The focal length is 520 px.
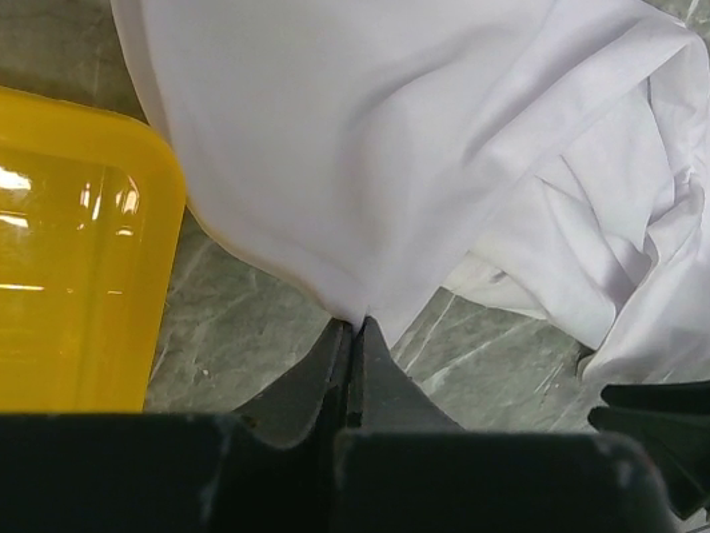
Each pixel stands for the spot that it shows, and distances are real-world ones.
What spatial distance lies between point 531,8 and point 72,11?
172mm

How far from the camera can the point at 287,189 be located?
0.189m

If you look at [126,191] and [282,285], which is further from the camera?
[282,285]

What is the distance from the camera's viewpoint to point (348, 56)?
19.1 centimetres

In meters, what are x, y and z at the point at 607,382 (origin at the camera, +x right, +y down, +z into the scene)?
(0.193, 0.089, 0.389)

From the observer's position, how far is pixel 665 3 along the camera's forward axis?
10.60 inches

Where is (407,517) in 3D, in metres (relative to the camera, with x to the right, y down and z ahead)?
(0.003, 0.015, 0.030)

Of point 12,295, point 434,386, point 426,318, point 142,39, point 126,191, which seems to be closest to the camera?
point 126,191

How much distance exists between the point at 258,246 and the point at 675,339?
0.335 metres

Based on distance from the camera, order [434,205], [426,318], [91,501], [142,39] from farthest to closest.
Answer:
1. [426,318]
2. [434,205]
3. [142,39]
4. [91,501]

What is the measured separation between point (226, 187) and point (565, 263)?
0.190m

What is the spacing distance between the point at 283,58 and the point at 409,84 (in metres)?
0.048

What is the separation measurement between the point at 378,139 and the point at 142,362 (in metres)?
0.113

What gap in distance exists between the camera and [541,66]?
23.1 centimetres

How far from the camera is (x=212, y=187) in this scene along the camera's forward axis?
0.171 meters

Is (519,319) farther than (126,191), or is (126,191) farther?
(519,319)

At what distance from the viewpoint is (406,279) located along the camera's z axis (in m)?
0.235

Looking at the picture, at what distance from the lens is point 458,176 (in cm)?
23.2

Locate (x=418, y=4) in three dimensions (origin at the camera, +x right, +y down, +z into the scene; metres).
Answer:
(0.024, -0.098, 0.193)

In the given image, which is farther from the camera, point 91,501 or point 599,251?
point 599,251

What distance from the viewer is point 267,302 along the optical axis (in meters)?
0.243

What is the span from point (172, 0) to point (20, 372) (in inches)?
5.73

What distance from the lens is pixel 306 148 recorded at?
192 millimetres
